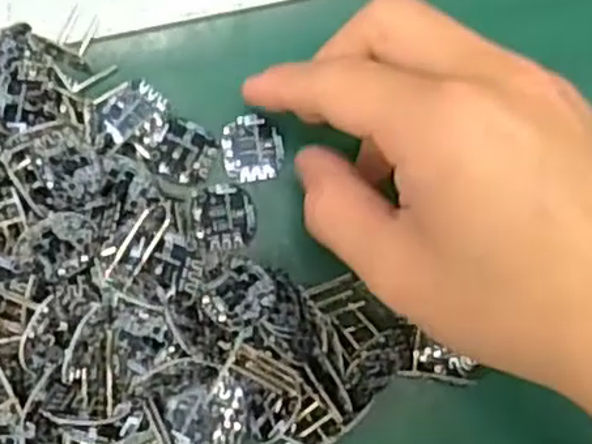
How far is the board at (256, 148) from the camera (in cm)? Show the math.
Endpoints: (252, 112), (252, 183)
Physical size ≈ 2.5 cm
Size in the image = 183 − 112 = 71 px
Focal length ≈ 840 px
Depth = focal length × physical size / size in the image = 840 × 2.5 / 71 = 29.6 cm
